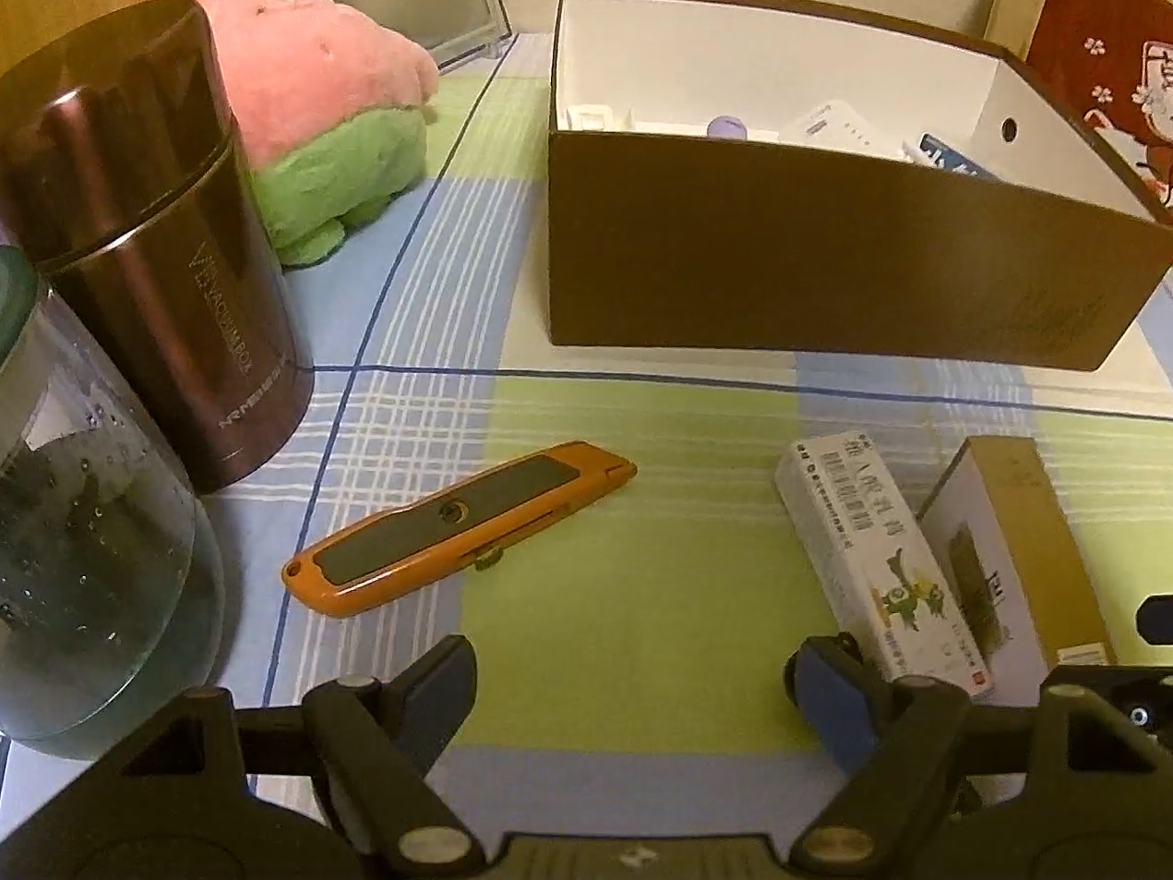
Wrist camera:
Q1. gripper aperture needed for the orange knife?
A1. 3.3 centimetres

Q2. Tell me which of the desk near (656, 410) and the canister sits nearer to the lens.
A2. The canister

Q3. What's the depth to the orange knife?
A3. 25.5 centimetres

